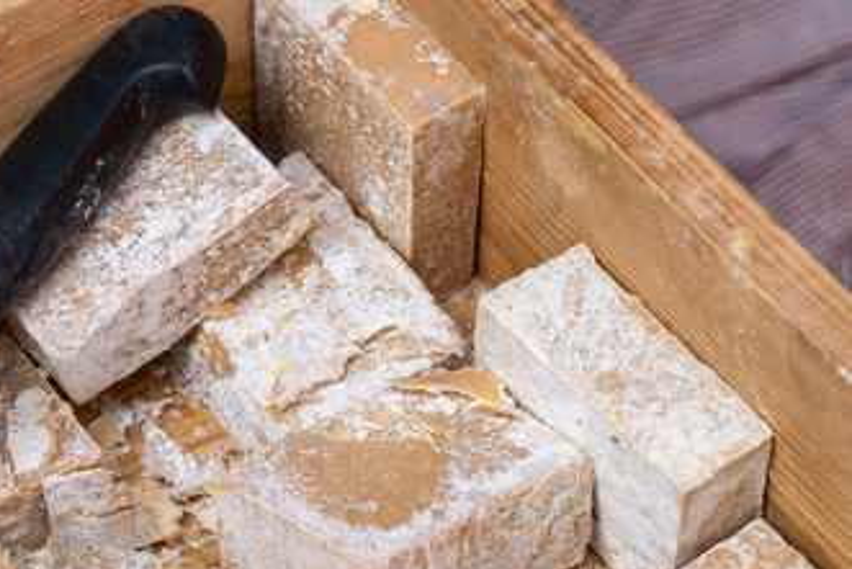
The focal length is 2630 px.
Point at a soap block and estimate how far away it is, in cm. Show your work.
Position in the image: (407, 513)
Edges: (225, 554), (590, 472)
Size in the image = √((590 - 225)² + (554 - 472)²) = 374 px
True size ≈ 8.2 cm
Depth = focal length × true size / size in the image = 2630 × 8.2 / 374 = 57.7 cm
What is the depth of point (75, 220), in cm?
61.3
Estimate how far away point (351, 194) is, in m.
0.648
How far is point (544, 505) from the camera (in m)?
0.576
